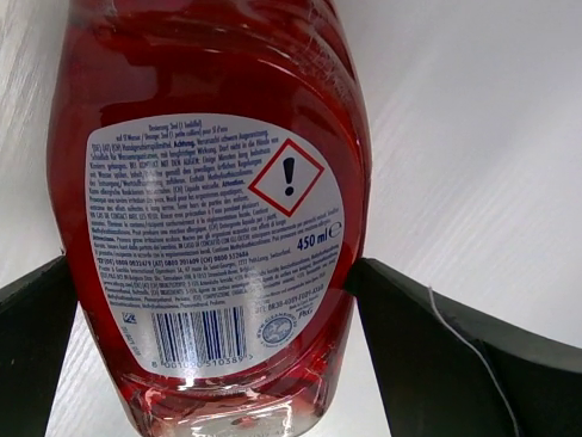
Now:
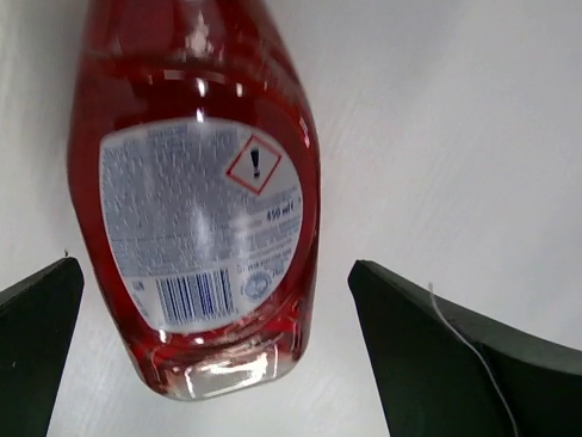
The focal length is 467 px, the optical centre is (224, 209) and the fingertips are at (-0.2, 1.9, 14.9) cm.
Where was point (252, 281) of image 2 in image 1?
[272, 323]
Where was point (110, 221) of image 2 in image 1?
[97, 237]
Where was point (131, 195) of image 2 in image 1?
[125, 206]
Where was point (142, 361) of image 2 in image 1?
[131, 402]
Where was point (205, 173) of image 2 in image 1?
[222, 185]
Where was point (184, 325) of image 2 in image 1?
[183, 369]
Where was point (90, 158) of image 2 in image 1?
[74, 156]
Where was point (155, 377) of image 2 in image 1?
[146, 423]
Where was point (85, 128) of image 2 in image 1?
[69, 117]
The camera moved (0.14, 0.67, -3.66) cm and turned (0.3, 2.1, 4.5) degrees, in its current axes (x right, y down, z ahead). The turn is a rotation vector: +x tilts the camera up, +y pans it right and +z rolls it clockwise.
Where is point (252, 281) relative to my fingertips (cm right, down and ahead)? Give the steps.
Same point in image 1: (272, 323)
Lens distortion: small
With the camera's turn undone = (272, 323) rotated by (-0.3, -2.1, -4.5) degrees = (264, 322)
Shift in y = 322 - 281 = 41 px
Pixels from centre = 322 - 209 = 113 px
Depth = (focal length · move down - pixels from centre · move ahead) / shift = (467 · 0.67 - 113 · (-3.66)) / 41 = (312.89 - (-413.58)) / 41 = 726.47 / 41 = 17.7 cm
Right of the camera = (x - centre x) · depth / focal length = (252 - 224) · 17.7 / 467 = 1.1 cm
Down from the camera = (y - centre y) · depth / focal length = (281 - 209) · 17.7 / 467 = 2.7 cm
From the fingertips = (right, down, depth) - fingertips = (1.1, 2.7, 17.7) - (-0.2, 1.9, 14.9) = (1.3, 0.8, 2.8) cm
Between the fingers? no
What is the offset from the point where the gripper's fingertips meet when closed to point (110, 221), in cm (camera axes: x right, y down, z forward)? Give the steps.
Same point in image 1: (97, 237)
Lens distortion: small
With the camera's turn undone = (97, 237) rotated by (-0.3, -2.1, -4.5) degrees = (81, 250)
Shift in x = 81 - 110 = -29 px
Pixels from centre = 81 - 224 = -143 px
Depth = (focal length · move right - pixels from centre · move ahead) / shift = (467 · 0.14 - (-143) · (-3.66)) / (-29) = (65.38 - 523.38) / (-29) = -458 / (-29) = 15.8 cm
Right of the camera = (x - centre x) · depth / focal length = (110 - 224) · 15.8 / 467 = -3.9 cm
Down from the camera = (y - centre y) · depth / focal length = (221 - 209) · 15.8 / 467 = 0.4 cm
From the fingertips = (right, down, depth) - fingertips = (-3.9, 0.4, 15.8) - (-0.2, 1.9, 14.9) = (-3.7, -1.5, 0.9) cm
Between the fingers? no
